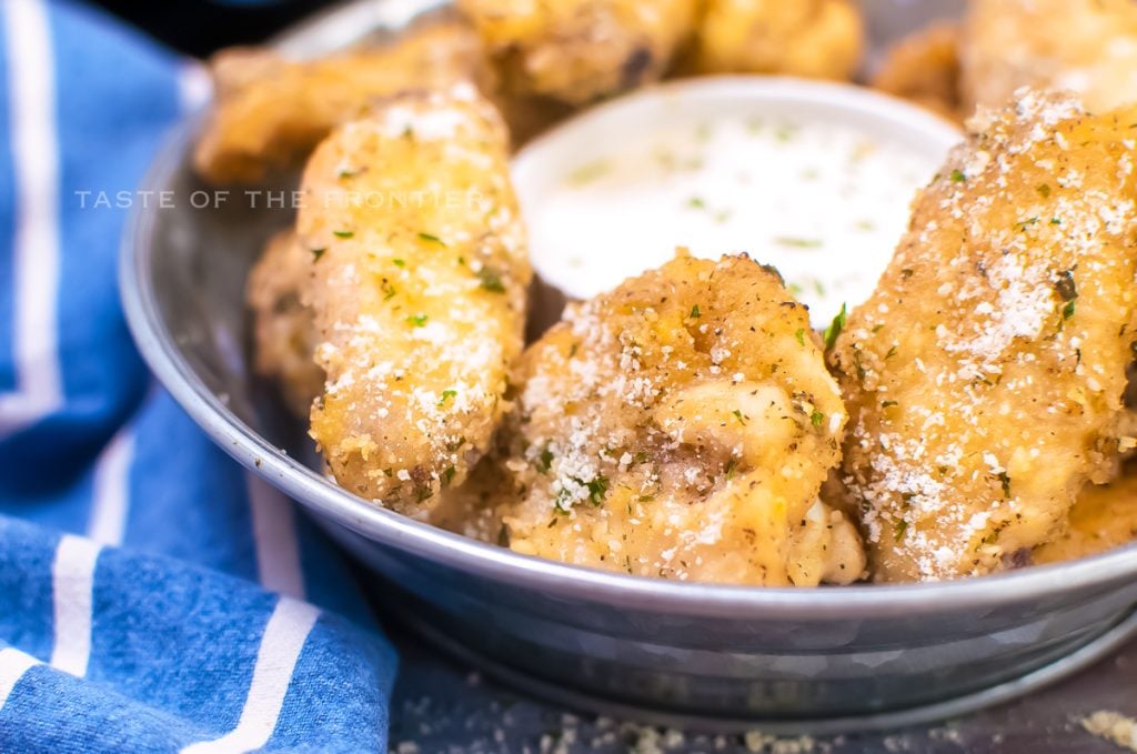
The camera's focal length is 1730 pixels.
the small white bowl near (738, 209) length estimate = 70 mm
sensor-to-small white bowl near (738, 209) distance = 281 mm
